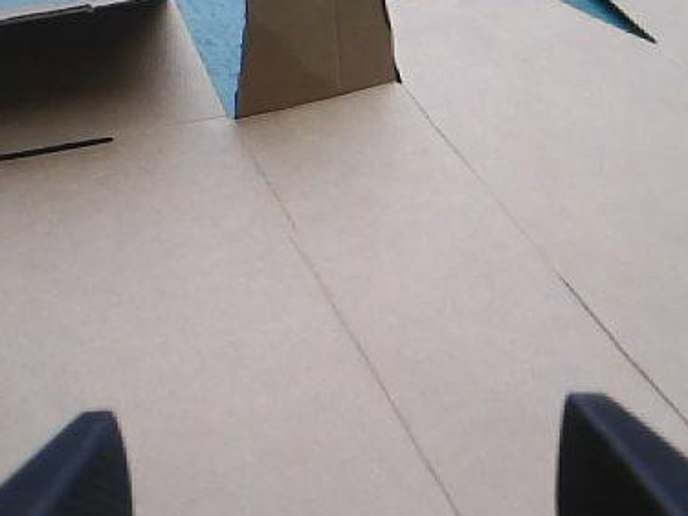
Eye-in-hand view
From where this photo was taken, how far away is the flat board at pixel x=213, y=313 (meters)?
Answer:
approx. 0.374 m
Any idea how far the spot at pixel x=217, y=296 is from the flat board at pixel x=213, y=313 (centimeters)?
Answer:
approx. 1.0 cm
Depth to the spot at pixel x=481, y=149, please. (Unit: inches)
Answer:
approx. 18.7 in
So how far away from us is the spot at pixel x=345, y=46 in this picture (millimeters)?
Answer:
approx. 482 mm
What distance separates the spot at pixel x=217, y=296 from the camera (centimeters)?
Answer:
approx. 38.1 cm
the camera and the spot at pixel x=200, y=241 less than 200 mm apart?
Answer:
no
